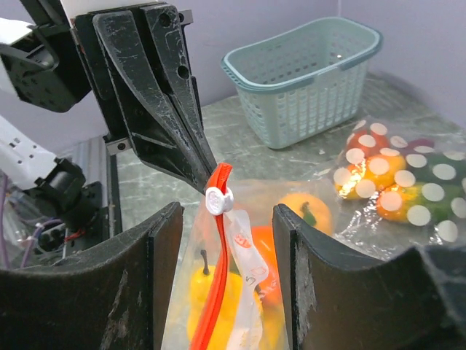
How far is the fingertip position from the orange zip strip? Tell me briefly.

Measured at the fingertips, my distance to the orange zip strip is 10.3 cm.

